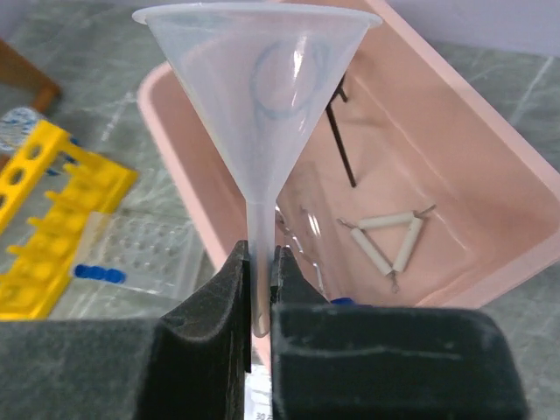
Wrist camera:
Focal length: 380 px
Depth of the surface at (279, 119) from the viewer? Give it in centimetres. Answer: approximately 10.8cm
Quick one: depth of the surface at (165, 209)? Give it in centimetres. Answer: approximately 45.0cm
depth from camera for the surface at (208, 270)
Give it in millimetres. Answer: approximately 411mm
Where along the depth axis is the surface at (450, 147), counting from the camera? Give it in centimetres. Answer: approximately 30.7cm
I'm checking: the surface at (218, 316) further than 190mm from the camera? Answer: nope
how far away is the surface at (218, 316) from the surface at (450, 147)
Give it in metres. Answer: approximately 0.283m
